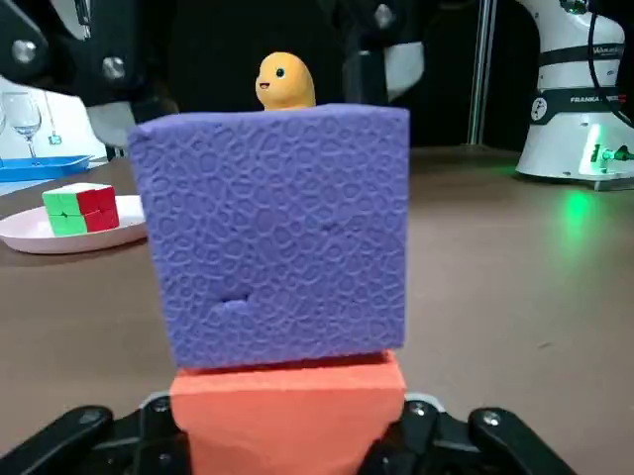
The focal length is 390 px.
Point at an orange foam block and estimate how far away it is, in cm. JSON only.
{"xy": [288, 417], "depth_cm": 9.2}
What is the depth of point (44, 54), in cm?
14.4
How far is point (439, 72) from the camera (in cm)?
123.9
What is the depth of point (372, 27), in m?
0.15
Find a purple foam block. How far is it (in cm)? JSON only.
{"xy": [272, 233], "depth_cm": 8.1}
